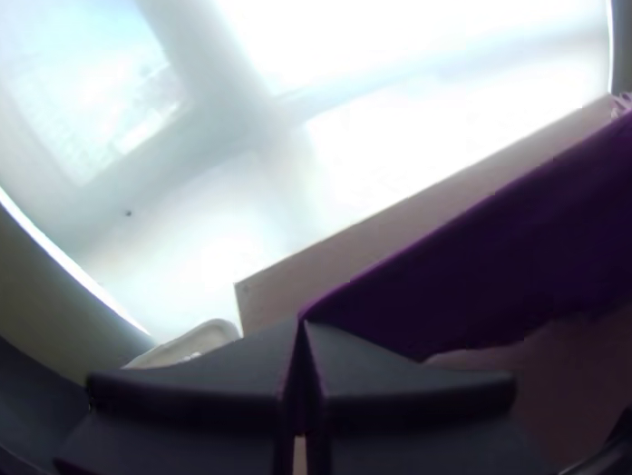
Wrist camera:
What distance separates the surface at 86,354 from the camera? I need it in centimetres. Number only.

79.6

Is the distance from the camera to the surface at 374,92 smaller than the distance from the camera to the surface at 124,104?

nope

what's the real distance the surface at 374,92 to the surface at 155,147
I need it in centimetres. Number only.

44.2

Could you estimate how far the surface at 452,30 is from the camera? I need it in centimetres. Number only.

52.9

